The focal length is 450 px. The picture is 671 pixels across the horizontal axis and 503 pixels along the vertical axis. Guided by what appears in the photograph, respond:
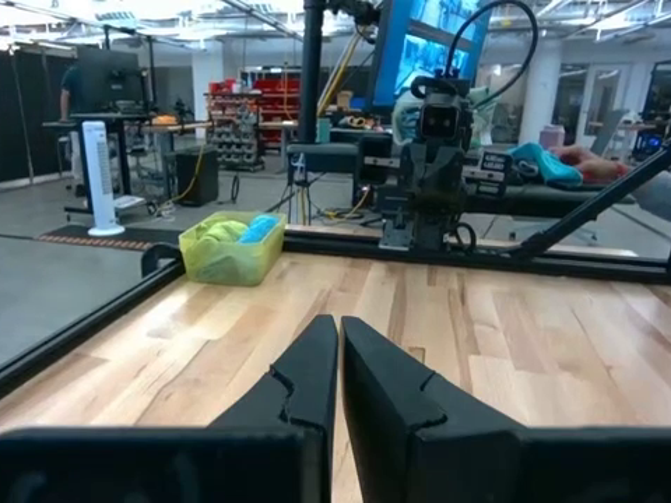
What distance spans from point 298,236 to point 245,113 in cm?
358.2

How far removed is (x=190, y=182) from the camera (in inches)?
140.94

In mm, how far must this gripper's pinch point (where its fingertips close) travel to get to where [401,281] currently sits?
423

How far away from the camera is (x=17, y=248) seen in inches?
110.67

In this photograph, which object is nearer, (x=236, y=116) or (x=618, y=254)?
(x=618, y=254)

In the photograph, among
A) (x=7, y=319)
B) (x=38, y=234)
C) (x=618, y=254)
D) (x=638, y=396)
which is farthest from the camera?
(x=38, y=234)

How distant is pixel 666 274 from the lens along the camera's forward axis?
0.56m

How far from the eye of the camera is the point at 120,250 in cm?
275.7

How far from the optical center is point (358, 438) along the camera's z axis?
0.09m

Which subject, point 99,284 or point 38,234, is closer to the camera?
point 99,284

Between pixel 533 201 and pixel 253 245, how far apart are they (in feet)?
1.45

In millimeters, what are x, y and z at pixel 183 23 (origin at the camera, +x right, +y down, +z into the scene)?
(-1369, -2061, 3973)

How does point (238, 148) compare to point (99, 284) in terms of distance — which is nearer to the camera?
point (99, 284)

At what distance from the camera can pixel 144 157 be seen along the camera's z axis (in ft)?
12.40

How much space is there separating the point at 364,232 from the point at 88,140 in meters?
3.05

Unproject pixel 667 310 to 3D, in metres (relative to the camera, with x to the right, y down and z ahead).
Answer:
(0.321, 0.058, 0.465)

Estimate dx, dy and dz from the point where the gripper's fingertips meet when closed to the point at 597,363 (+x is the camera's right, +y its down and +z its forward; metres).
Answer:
(0.208, 0.070, 0.268)

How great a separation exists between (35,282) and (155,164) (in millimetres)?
1723

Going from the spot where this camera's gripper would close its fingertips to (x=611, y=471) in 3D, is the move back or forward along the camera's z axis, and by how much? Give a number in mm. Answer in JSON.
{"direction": "back", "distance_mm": 72}

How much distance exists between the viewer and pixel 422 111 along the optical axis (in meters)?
0.52

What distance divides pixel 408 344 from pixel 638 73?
4047 mm

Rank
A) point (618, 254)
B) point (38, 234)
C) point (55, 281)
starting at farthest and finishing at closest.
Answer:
1. point (38, 234)
2. point (55, 281)
3. point (618, 254)

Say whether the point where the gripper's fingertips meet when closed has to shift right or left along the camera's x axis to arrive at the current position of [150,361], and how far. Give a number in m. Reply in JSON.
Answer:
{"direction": "left", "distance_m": 0.165}

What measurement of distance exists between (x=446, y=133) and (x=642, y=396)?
0.33m

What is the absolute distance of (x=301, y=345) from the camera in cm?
8.6

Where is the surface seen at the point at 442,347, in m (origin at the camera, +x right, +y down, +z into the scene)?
(0.092, 0.083, 0.402)

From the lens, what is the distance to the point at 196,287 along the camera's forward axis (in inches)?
20.44
